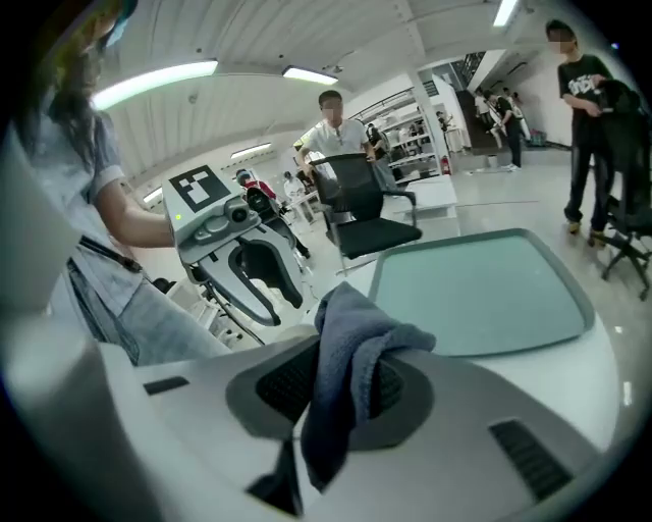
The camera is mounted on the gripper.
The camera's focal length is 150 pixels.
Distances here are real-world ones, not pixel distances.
How far is it from pixel (466, 273) over to pixel (318, 343)? Round it. Reply in plain English. Answer: Measured point to point, pixel (466, 273) and pixel (318, 343) are 11 inches apart.
In this image, which is closer: pixel (266, 274) or pixel (399, 174)? Reply in plain English. Answer: In the depth comparison of pixel (266, 274) and pixel (399, 174), the closer one is pixel (266, 274).
Who is nearer to the camera, pixel (318, 343) or pixel (421, 244)? Reply in plain English. Answer: Of pixel (318, 343) and pixel (421, 244), the shallower in depth is pixel (318, 343).
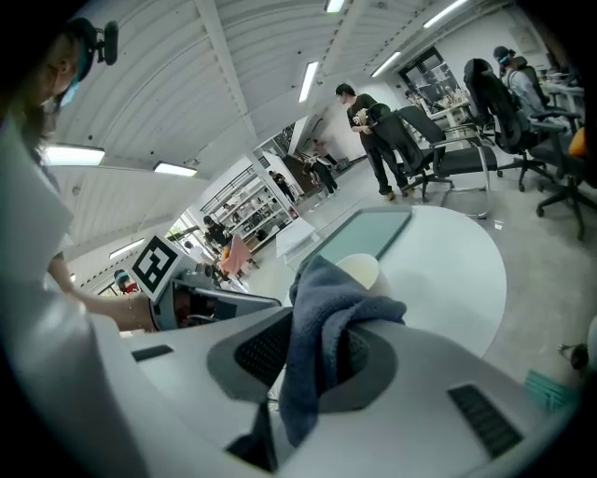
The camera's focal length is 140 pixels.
How far is it from the cloth at (326, 317) over to pixel (231, 294)? Round it. Reply in plain English. Answer: Measured point to point, the cloth at (326, 317) and pixel (231, 294) are 4 inches apart.
In this image, which is closer: the cloth at (326, 317) or pixel (381, 260)? Reply in plain English. Answer: In the depth comparison of the cloth at (326, 317) and pixel (381, 260), the closer one is the cloth at (326, 317).
Who is nearer to the camera, pixel (415, 159) or the mug at (359, 271)? Reply in plain English. Answer: Of pixel (415, 159) and the mug at (359, 271), the shallower in depth is the mug at (359, 271).
